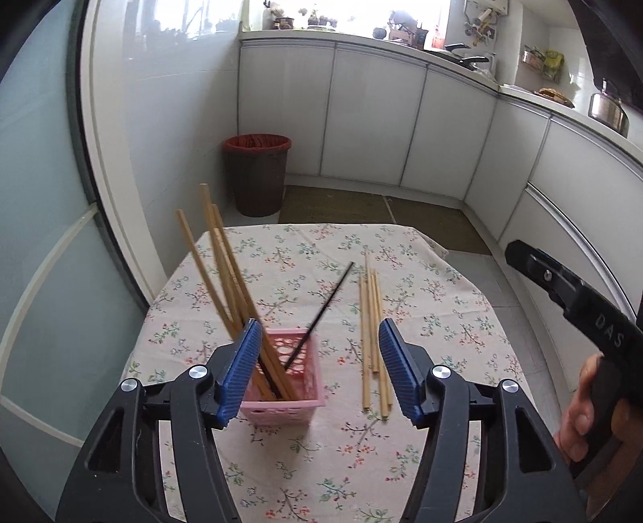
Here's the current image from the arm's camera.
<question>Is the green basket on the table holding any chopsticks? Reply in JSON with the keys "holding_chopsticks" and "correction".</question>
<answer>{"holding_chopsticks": true, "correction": "The basket is pink, not green."}</answer>
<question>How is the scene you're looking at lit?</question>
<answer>Brightly, with daylight at the top</answer>
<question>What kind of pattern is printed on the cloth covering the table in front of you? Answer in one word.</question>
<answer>Floral</answer>
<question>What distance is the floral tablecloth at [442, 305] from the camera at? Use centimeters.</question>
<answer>39.6 centimetres</answer>
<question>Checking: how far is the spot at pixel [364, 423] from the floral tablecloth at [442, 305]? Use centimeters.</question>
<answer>24.8 centimetres</answer>
